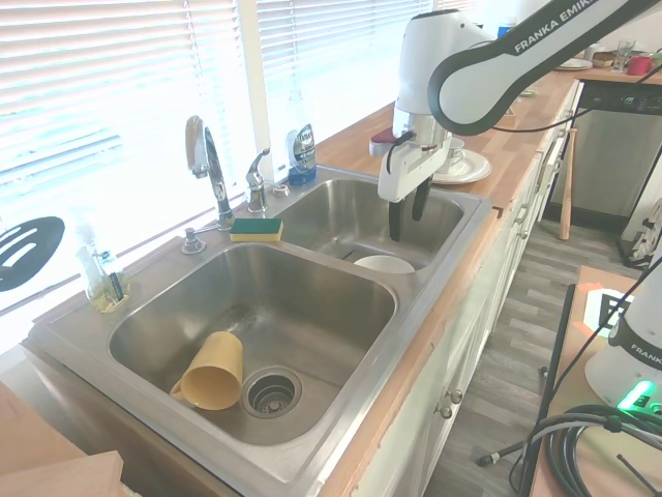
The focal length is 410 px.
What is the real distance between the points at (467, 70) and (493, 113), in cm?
5.9
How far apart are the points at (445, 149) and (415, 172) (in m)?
0.120
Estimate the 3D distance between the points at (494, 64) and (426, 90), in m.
0.136
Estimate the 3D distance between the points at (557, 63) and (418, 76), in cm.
18.7
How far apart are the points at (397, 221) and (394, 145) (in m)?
0.148
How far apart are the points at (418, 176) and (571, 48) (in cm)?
28.2
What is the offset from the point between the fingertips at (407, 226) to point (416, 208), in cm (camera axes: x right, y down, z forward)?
2.1, -3.5, 1.8
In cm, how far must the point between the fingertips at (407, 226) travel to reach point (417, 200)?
5.4
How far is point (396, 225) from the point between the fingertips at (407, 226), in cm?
5.9
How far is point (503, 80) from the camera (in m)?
0.464
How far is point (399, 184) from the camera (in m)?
0.621
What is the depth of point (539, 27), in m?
0.433
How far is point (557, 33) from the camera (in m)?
0.430
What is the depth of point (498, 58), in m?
0.459
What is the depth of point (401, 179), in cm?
62.1
